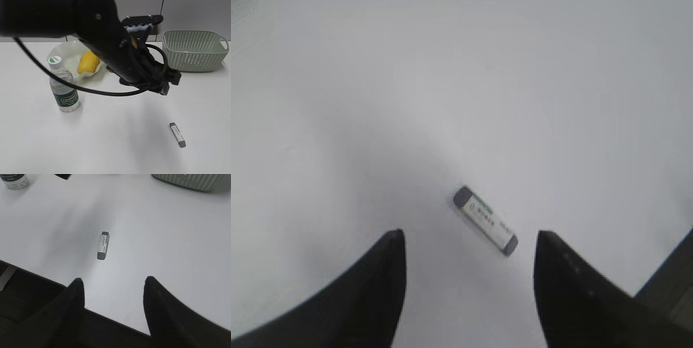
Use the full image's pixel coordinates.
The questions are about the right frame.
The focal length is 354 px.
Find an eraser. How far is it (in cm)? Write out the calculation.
Location: (484, 220)
Edge pixels: (457, 191), (514, 249)
Apparent size = √((514 − 457)² + (249 − 191)²) = 81 px
Actual size ≈ 6.5 cm
Distance from the camera = focal length × actual size ÷ apparent size = 354 × 6.5 ÷ 81 = 28.4 cm
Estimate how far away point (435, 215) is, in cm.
26.7
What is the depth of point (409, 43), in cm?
28.5
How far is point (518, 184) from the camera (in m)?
0.295
